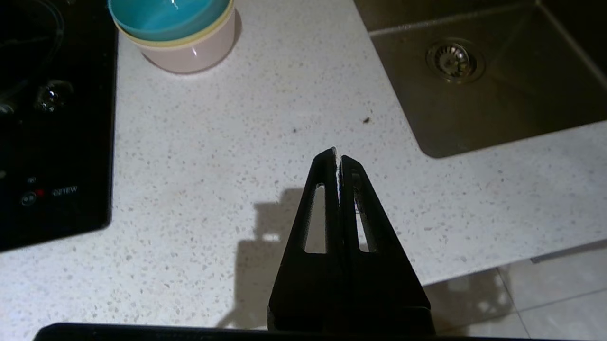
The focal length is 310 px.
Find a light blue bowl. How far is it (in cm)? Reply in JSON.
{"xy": [157, 20], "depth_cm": 35.4}
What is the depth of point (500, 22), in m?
0.674
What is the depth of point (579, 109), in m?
0.573
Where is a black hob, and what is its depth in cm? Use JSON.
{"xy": [58, 32], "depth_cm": 38.2}
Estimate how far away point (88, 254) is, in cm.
27.2
